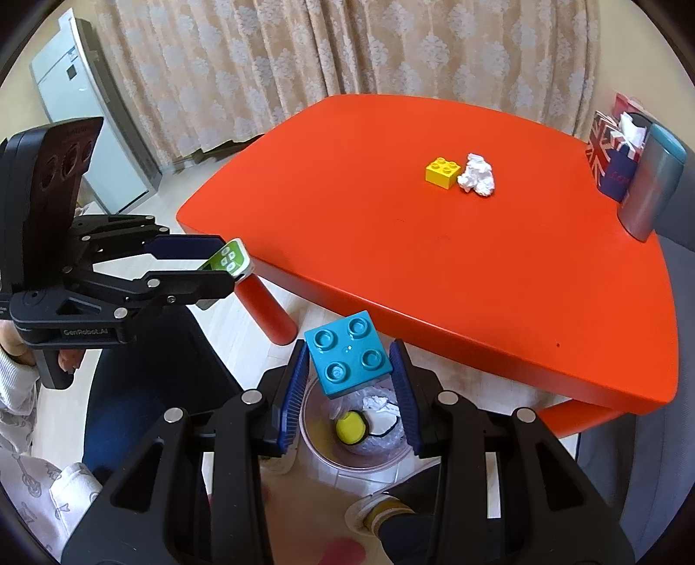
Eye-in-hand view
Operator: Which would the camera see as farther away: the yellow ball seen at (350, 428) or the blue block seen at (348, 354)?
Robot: yellow ball
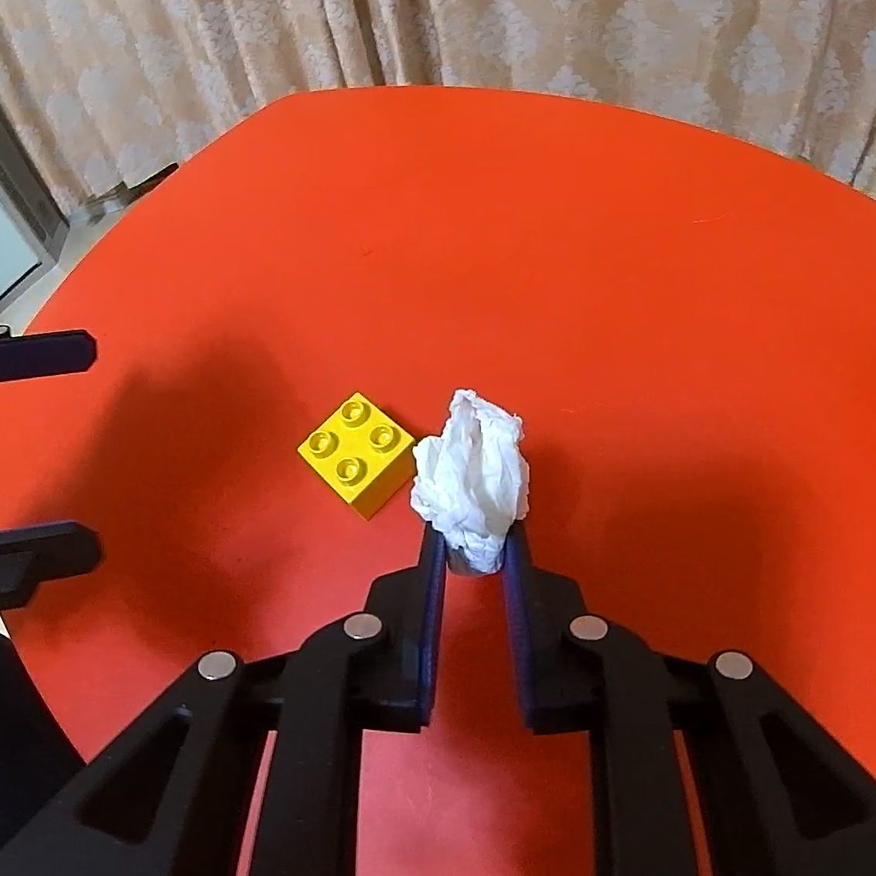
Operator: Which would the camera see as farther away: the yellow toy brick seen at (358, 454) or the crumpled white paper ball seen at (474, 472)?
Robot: yellow toy brick
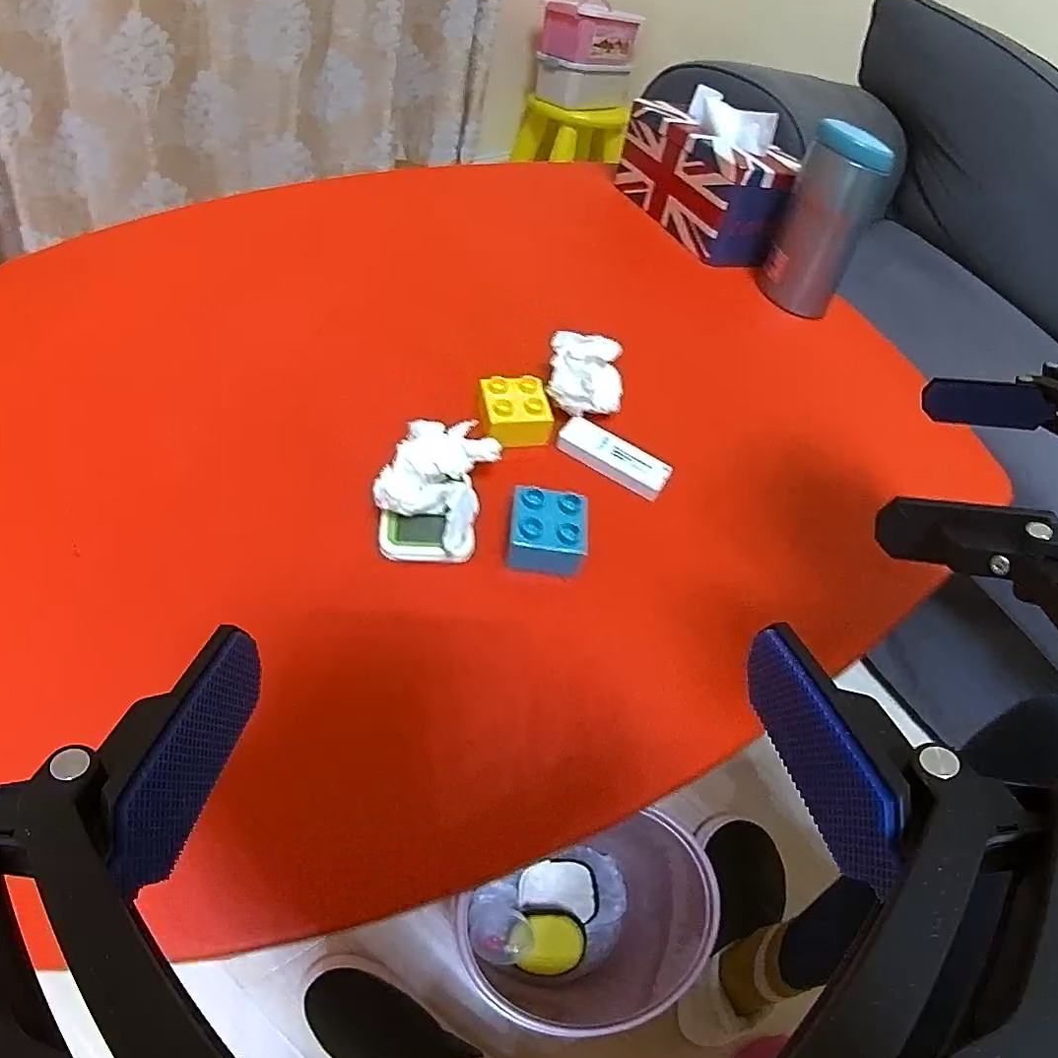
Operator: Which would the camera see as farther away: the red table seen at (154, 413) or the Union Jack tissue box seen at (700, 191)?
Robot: Union Jack tissue box
